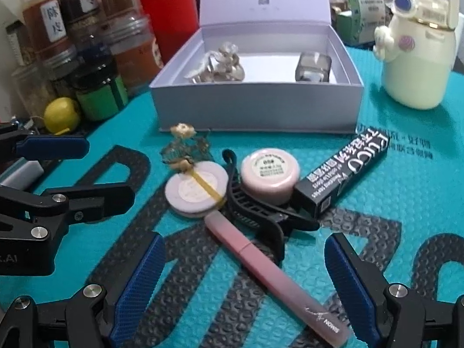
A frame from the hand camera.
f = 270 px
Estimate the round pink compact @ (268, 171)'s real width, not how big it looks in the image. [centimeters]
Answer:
My estimate is 4.6 cm.
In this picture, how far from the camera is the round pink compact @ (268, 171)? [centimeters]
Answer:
Maybe 21.0 cm.
